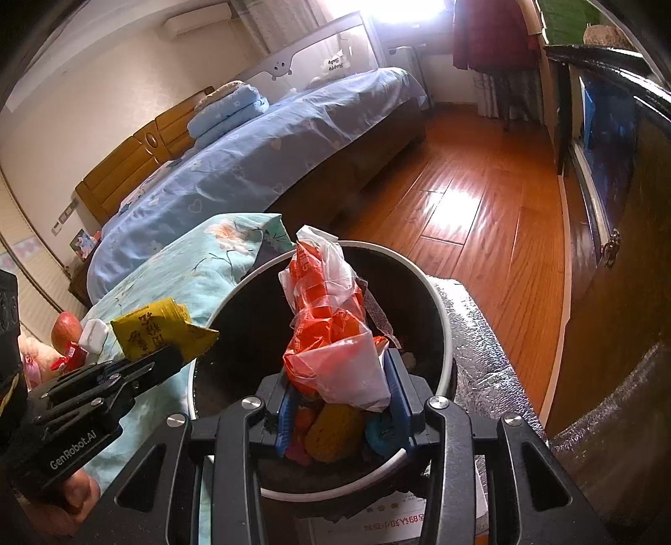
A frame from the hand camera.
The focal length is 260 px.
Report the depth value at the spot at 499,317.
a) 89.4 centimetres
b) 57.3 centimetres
b
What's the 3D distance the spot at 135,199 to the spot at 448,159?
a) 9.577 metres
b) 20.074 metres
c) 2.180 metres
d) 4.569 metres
c
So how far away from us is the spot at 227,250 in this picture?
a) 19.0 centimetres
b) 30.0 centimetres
b
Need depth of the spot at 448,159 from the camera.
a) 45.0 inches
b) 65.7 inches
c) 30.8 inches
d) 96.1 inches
a
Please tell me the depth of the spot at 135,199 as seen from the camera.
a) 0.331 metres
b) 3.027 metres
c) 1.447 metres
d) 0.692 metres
c
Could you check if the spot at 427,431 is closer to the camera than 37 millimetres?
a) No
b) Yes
a
